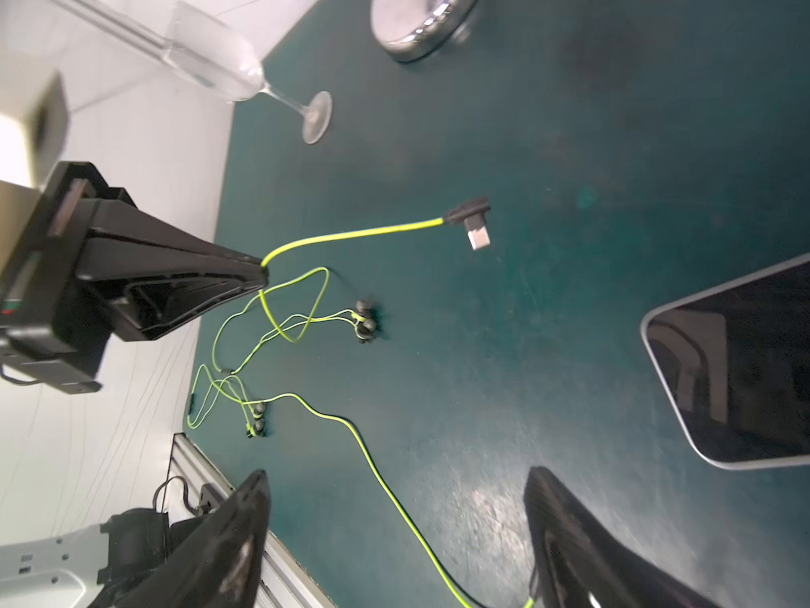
Tell me how far the end effector's fingertips are from the phone @ (759, 349). Answer in inches. Use a full sentence.
Right now, the phone @ (759, 349) is 7.1 inches from the gripper tips.
